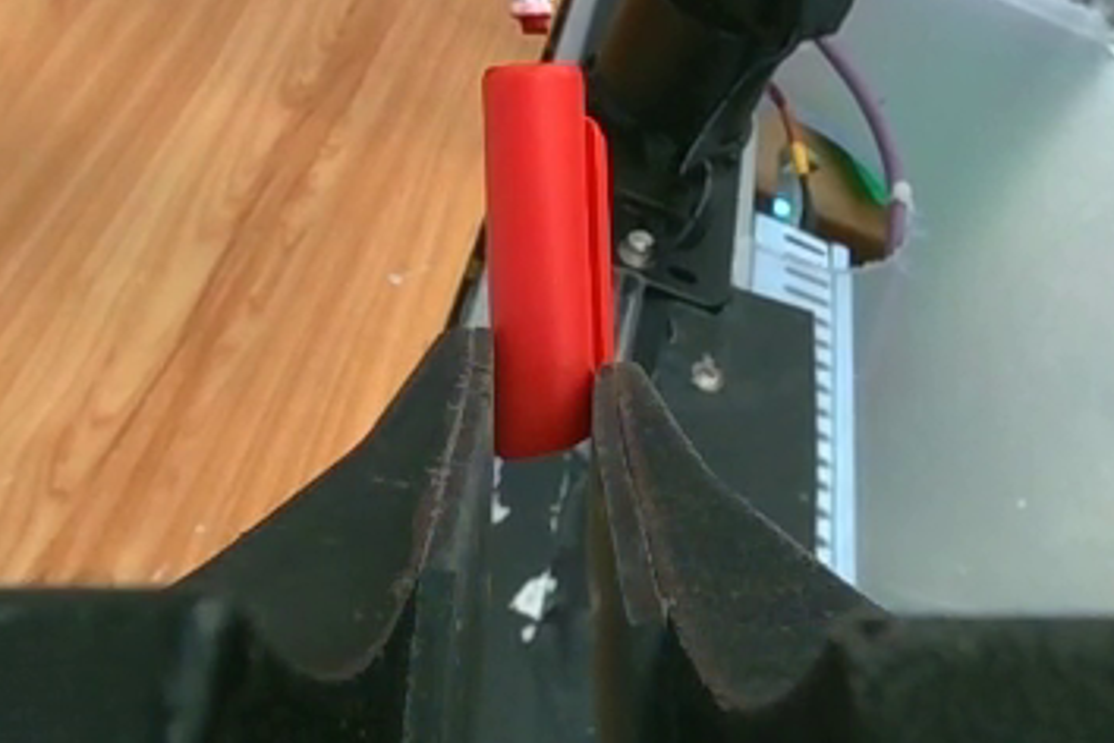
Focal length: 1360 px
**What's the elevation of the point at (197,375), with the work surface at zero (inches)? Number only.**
0.0

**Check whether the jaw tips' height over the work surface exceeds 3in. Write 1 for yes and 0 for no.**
1

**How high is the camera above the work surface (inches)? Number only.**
11.3

